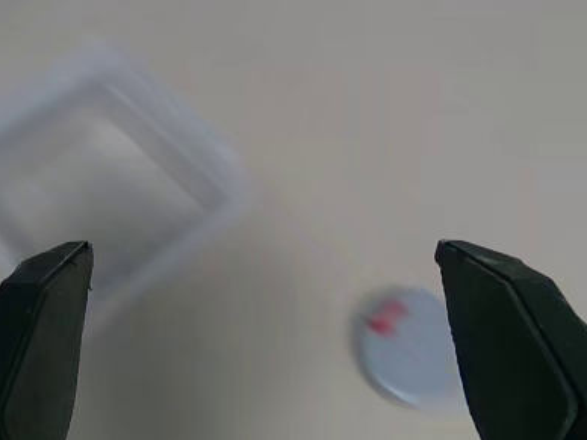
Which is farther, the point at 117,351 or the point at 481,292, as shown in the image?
the point at 117,351

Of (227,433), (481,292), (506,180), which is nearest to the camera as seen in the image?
(481,292)

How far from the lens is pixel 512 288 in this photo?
0.101 meters

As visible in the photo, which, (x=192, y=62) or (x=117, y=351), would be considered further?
(x=192, y=62)

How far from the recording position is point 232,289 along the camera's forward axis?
27.6 centimetres

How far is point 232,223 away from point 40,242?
3.70 inches

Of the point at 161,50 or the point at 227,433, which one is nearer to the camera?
the point at 227,433

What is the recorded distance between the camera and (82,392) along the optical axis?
0.242 metres

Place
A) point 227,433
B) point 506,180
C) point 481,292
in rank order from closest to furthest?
point 481,292, point 227,433, point 506,180

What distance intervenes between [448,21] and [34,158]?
0.271 metres

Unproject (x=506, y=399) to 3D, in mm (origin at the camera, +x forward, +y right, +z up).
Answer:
(99, 34, -29)

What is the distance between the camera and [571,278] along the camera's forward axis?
303mm

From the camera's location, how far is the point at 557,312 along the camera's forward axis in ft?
0.315

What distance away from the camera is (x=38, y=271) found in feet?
0.317

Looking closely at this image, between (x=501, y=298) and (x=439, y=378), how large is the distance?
0.176 m

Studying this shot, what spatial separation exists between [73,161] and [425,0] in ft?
0.832

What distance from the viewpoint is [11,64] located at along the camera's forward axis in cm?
33.7

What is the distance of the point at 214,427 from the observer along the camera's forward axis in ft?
0.792

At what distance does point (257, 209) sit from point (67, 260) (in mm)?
197

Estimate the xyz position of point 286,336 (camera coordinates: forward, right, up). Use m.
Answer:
(0.267, -0.004, -0.052)

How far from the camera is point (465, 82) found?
367 mm

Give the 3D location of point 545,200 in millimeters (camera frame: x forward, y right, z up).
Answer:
(327, 129, 10)

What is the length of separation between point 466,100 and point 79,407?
26.8 cm
